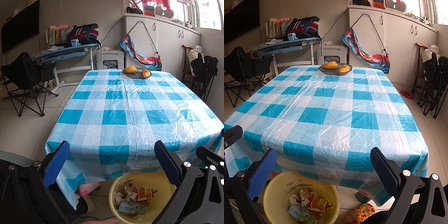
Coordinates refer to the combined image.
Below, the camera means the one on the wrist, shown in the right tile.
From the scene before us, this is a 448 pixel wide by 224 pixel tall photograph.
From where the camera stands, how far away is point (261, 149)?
0.192 meters

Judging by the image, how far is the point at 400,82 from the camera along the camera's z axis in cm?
131.1

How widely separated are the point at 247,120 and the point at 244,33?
7.295ft

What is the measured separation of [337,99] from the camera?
300mm

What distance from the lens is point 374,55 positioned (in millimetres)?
1146

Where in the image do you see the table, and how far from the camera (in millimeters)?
[333,113], 252 millimeters

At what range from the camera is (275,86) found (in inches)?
14.83

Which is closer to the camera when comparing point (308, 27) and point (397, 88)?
point (308, 27)

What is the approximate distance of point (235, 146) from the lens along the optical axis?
0.707ft

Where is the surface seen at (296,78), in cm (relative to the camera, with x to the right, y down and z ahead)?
(-15.5, -13.8, 43.6)

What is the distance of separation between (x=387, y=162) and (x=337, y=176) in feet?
0.559

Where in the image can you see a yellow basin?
[270,213]

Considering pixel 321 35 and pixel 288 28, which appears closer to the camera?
pixel 288 28

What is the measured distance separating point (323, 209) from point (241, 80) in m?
1.202

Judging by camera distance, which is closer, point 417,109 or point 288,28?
point 288,28

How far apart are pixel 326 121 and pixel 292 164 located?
0.117m

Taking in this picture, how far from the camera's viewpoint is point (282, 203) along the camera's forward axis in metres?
0.287

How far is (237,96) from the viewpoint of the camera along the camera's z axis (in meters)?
0.902

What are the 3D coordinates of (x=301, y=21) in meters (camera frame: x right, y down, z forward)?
(-0.332, -0.972, 0.920)
